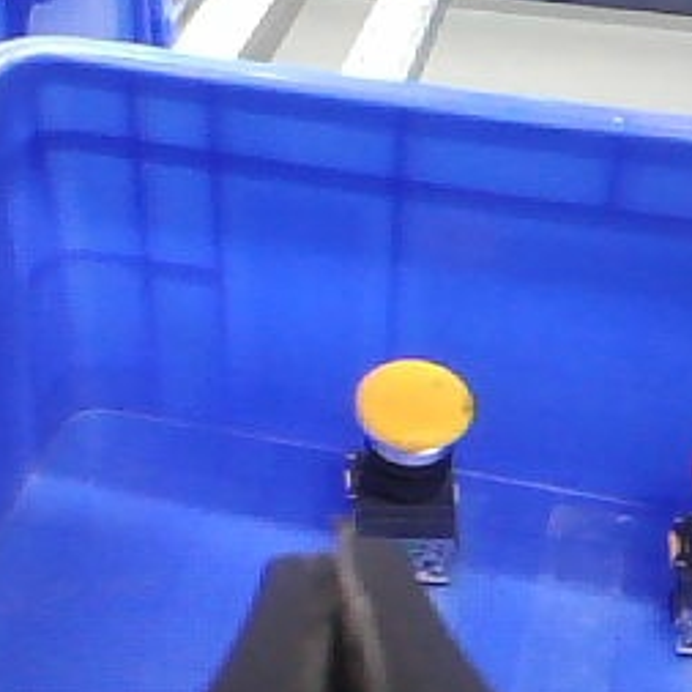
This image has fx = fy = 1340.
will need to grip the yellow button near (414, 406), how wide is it 0.036 meters
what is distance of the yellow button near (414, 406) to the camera 0.414 meters
